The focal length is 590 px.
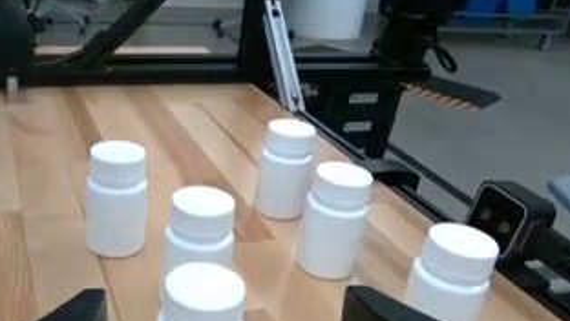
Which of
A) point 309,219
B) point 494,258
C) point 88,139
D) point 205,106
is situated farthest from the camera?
point 205,106

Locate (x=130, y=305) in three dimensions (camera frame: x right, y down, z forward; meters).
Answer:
(-0.091, 0.086, 0.337)

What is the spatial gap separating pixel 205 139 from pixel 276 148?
0.549ft

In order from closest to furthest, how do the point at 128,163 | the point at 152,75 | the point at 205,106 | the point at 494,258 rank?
the point at 494,258 < the point at 128,163 < the point at 205,106 < the point at 152,75

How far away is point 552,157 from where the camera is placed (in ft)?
10.72

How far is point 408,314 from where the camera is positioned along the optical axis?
0.09 metres

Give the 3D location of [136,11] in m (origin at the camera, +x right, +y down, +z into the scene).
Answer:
(-0.181, -0.180, 0.710)

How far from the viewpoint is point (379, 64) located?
901 millimetres

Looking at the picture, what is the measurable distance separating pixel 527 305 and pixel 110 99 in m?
0.47

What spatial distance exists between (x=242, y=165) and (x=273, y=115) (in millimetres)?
159

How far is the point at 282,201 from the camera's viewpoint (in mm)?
461

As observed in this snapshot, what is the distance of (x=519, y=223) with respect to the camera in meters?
0.43

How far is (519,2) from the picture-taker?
5253 mm

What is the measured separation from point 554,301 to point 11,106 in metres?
0.53

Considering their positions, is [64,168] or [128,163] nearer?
[128,163]

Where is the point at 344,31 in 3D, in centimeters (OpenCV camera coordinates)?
(42.0, -97.0, 474.7)

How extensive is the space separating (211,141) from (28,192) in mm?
205

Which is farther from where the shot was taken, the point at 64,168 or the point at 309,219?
the point at 64,168

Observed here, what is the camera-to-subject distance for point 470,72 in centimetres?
474.9

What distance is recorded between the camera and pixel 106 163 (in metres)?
0.35

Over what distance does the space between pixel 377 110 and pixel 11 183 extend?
58.2 cm

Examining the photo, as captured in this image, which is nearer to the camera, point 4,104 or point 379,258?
point 379,258

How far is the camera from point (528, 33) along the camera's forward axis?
5.60 meters
